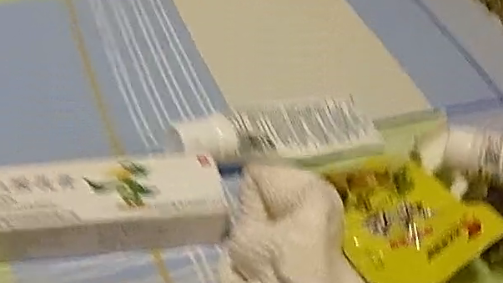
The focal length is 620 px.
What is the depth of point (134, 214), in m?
0.276
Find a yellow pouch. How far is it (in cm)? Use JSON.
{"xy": [410, 233], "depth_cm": 28.6}
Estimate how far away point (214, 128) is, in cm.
31.7
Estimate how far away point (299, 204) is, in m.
0.248
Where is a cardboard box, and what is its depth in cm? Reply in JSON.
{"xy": [151, 203], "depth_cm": 28.1}
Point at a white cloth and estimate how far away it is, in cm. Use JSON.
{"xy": [285, 240], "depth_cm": 24.3}
